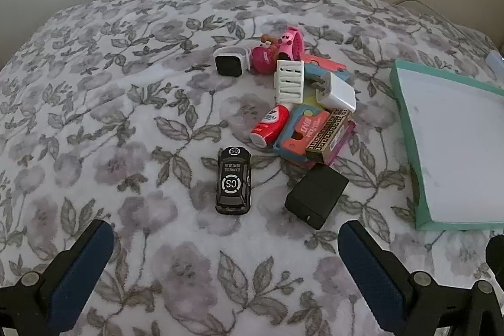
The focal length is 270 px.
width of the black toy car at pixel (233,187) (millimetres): 31
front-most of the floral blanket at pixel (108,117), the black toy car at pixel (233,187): black toy car
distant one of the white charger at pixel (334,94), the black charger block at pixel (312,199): white charger
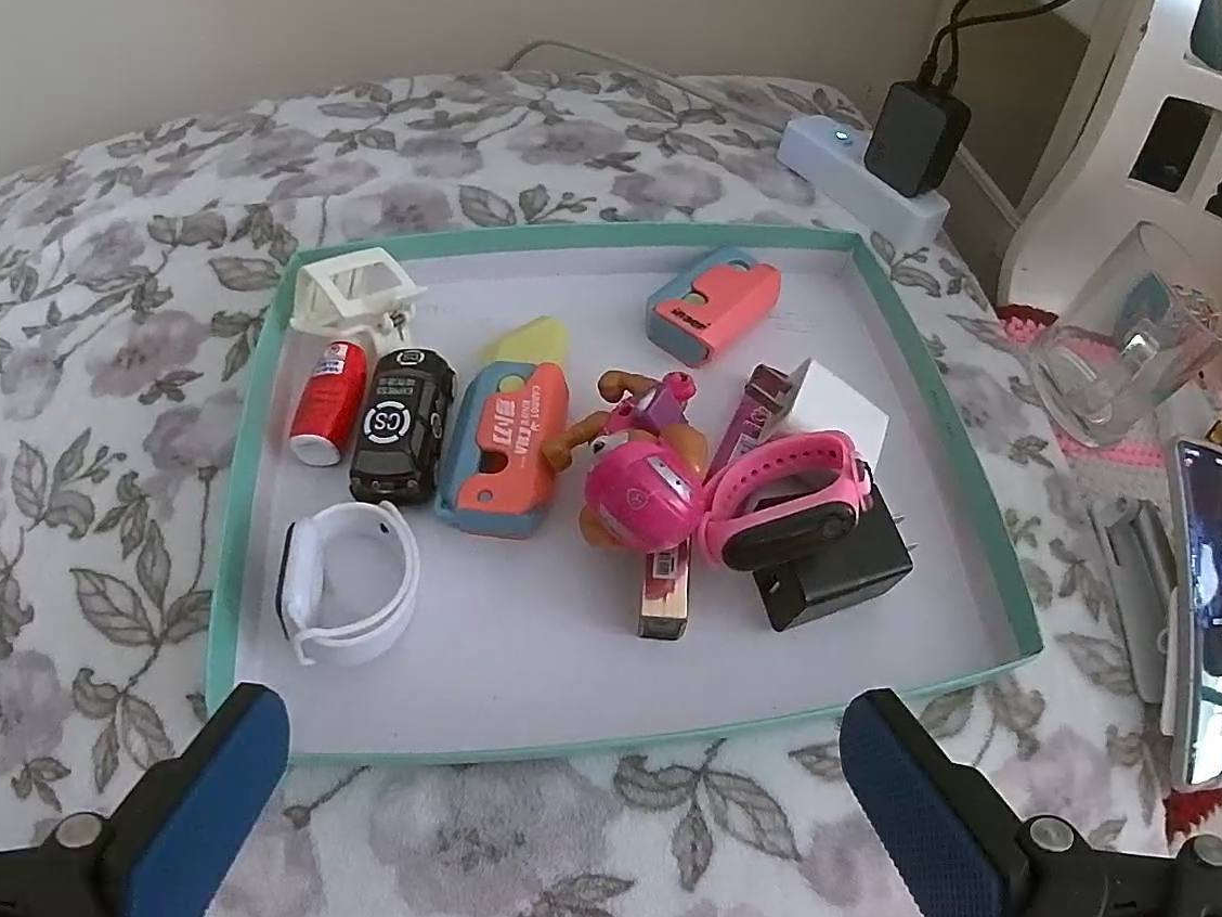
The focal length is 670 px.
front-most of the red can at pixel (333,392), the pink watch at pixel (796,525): pink watch
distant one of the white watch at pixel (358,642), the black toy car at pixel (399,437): black toy car
